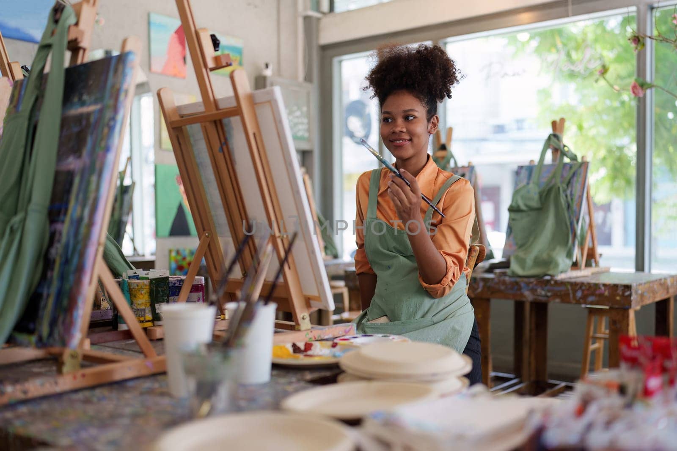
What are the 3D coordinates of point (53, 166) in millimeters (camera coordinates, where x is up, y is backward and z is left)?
(115, -1253, 552)

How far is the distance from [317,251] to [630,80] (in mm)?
3487

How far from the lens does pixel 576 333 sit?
4340mm

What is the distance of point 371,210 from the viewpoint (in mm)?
1928

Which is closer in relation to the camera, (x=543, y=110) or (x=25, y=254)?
(x=25, y=254)

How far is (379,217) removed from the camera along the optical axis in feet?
6.27

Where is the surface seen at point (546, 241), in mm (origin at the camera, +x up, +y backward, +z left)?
(-83, -3350, -1078)

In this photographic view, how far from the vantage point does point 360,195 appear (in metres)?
2.03

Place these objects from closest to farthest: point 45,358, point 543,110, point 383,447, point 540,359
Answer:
point 383,447, point 45,358, point 540,359, point 543,110

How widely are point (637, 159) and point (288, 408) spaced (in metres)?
3.86

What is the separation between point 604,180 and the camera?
430cm

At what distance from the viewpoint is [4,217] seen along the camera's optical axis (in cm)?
129

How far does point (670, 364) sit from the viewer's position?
90 centimetres

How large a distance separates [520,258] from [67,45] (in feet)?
8.35

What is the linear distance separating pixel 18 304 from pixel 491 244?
4061 millimetres

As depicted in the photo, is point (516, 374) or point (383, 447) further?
point (516, 374)

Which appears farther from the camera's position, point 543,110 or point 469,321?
point 543,110

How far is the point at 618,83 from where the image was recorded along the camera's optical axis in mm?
4238

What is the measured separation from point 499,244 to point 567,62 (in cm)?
138

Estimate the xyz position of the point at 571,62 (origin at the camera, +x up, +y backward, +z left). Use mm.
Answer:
(1117, -4426, -1596)

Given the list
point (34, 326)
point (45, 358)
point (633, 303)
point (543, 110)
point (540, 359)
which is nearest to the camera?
point (34, 326)

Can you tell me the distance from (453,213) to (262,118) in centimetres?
64

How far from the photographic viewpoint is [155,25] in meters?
4.50
